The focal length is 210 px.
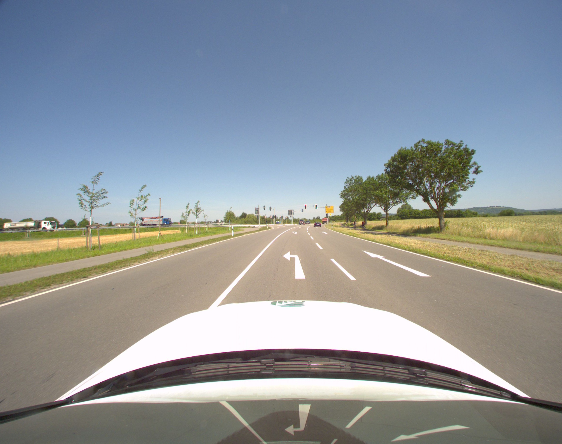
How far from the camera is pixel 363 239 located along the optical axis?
1685 centimetres

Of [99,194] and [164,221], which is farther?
[164,221]

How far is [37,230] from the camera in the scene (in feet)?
210

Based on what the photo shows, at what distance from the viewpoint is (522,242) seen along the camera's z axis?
12855 mm

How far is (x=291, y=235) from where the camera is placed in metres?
21.7

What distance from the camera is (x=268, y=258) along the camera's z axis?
8.75m

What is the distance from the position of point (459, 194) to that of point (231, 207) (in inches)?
1410

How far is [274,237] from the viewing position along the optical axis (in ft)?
63.1

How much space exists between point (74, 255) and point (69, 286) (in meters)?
10.4

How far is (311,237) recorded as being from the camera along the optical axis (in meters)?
19.8

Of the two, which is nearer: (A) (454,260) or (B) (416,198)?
(A) (454,260)

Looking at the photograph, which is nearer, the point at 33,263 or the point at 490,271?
the point at 490,271

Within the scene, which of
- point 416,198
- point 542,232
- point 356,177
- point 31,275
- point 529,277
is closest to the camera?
point 529,277

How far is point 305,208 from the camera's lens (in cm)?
6066

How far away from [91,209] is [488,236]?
28752 millimetres

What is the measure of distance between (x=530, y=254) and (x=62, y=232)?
308 feet

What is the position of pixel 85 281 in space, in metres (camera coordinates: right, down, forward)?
(-5.30, 1.59, 5.58)

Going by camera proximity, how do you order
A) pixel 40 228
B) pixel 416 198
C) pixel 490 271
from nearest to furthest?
pixel 490 271 → pixel 416 198 → pixel 40 228

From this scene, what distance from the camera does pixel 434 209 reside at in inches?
838

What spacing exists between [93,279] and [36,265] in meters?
7.47

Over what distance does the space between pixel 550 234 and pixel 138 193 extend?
35.0 metres

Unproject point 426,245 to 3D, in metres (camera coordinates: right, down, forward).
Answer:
(8.49, 1.45, 12.59)

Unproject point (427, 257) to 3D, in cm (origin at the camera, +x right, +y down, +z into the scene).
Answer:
(576, 147, 852)
